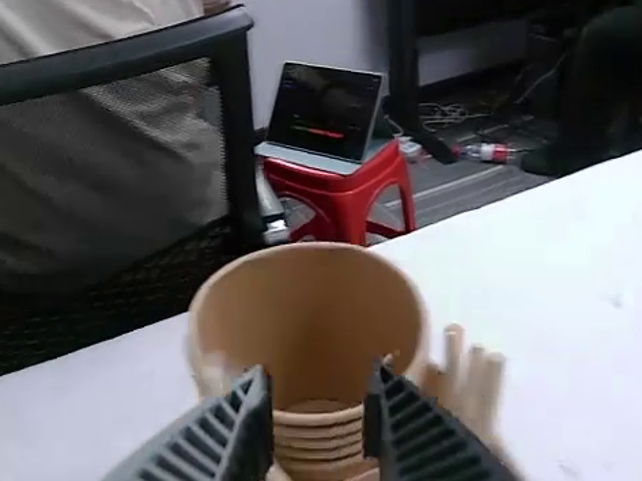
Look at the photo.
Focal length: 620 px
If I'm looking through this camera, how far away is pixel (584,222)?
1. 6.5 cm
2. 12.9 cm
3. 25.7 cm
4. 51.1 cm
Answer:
4. 51.1 cm
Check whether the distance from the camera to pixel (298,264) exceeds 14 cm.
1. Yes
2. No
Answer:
1. Yes
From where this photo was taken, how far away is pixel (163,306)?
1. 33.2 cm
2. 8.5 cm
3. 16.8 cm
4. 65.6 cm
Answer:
4. 65.6 cm
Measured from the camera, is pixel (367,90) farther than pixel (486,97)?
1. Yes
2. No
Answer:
2. No
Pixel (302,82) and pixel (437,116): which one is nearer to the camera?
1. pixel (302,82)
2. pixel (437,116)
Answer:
1. pixel (302,82)
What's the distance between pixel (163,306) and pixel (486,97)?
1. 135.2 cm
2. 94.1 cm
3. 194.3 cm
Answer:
3. 194.3 cm
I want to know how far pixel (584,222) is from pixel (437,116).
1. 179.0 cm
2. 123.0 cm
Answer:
1. 179.0 cm
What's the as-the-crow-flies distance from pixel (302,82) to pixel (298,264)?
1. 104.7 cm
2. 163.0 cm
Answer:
1. 104.7 cm
